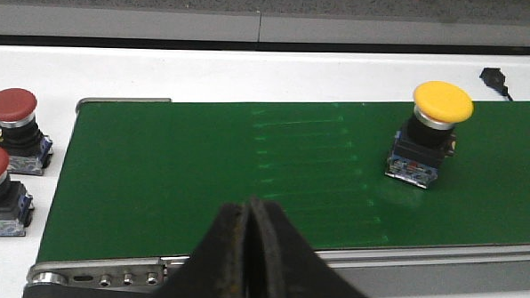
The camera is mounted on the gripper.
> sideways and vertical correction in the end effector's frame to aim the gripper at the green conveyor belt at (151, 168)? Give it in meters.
left: 0.068 m, down: 0.070 m
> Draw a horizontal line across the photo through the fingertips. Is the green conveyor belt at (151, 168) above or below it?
above
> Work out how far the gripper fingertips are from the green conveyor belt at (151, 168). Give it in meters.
around 0.226 m
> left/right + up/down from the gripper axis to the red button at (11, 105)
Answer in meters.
left: 0.186 m, down: 0.033 m
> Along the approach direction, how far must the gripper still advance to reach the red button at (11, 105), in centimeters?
around 24.8 cm
